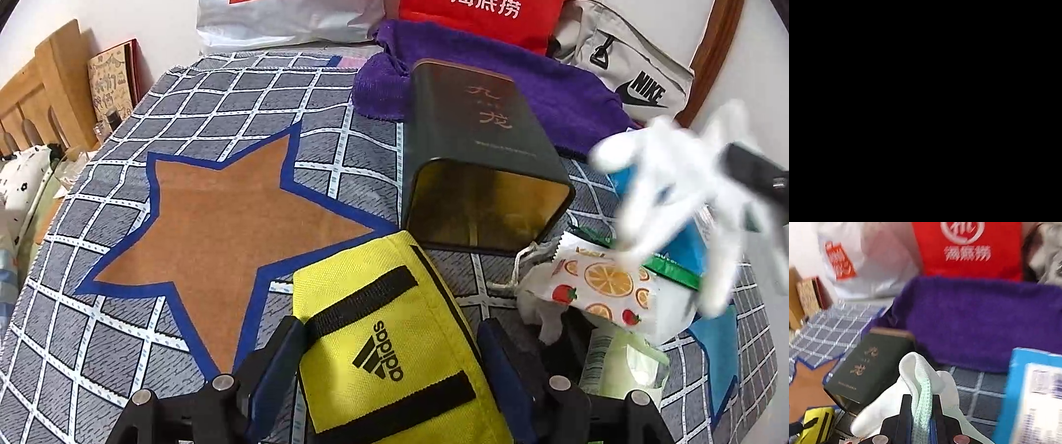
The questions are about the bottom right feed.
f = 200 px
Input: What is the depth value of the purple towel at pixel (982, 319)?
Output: 14.0 inches.
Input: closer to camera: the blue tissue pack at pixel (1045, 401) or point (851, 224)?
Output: The blue tissue pack at pixel (1045, 401).
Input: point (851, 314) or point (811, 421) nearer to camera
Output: Point (811, 421).
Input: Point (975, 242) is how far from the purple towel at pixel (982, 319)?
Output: 6.2 inches.
